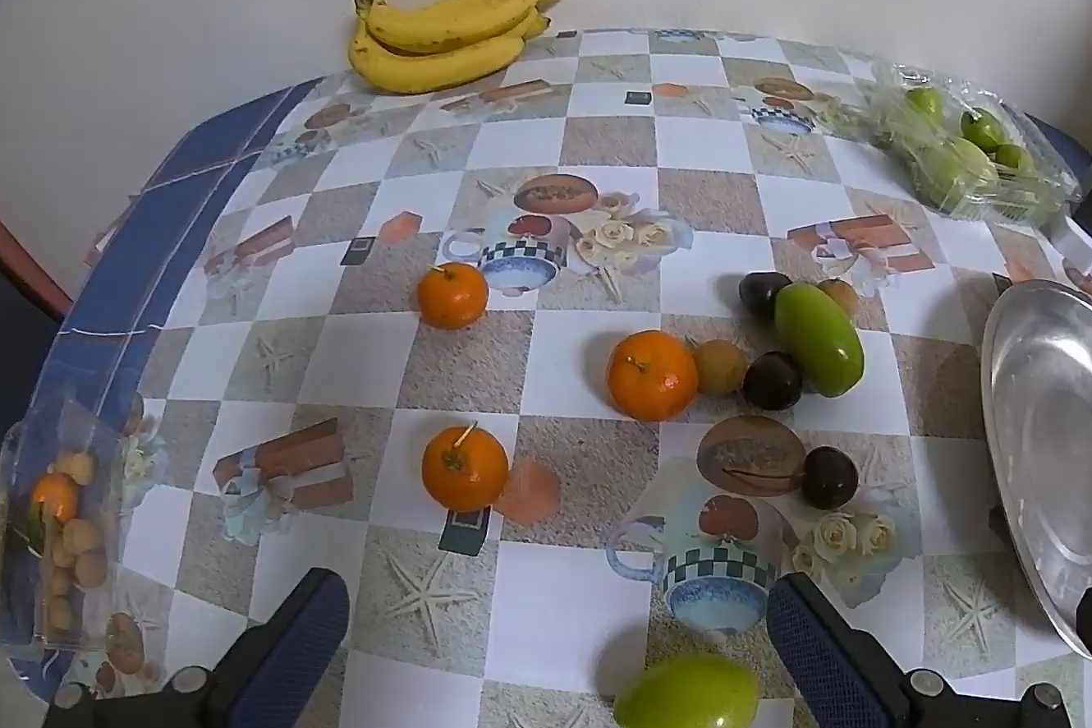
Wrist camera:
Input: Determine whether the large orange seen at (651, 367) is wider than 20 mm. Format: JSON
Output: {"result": true}
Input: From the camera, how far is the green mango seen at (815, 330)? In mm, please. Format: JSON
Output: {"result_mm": 205}
